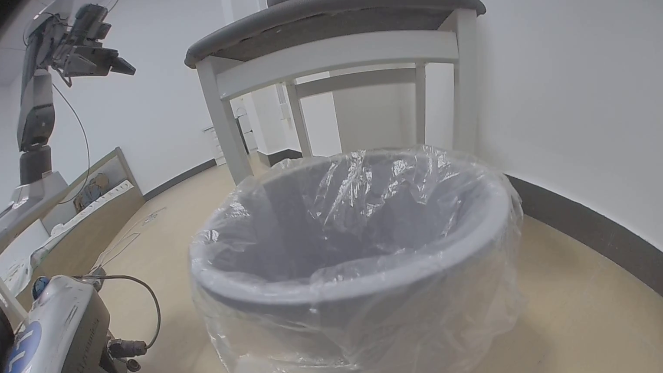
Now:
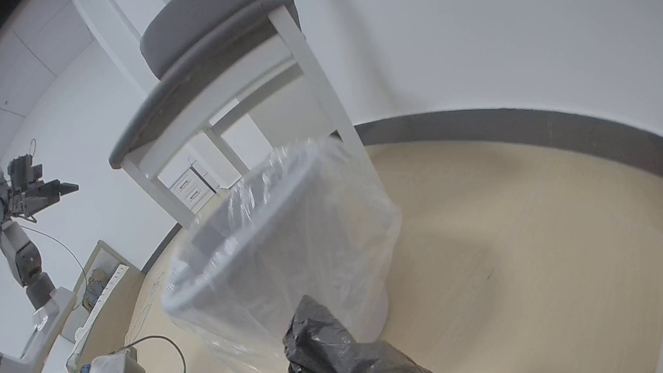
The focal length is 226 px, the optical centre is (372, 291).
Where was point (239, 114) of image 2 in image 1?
[325, 88]
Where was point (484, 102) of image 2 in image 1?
[564, 190]
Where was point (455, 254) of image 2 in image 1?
[510, 328]
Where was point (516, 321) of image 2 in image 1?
out of view
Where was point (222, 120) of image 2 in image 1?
[311, 84]
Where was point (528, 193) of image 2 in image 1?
[581, 292]
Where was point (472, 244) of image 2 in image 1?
[527, 324]
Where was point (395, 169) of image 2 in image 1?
hidden
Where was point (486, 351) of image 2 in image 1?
out of view
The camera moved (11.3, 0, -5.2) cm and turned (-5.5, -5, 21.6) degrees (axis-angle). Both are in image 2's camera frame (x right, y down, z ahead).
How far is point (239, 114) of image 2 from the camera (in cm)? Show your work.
Match in image 1: (325, 88)
Lens distortion: too large to triangulate
Estimated depth ~ 47.9 cm
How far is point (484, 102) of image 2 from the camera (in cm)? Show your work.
Match in image 1: (564, 190)
Lens distortion: too large to triangulate
Estimated depth ~ 41.8 cm
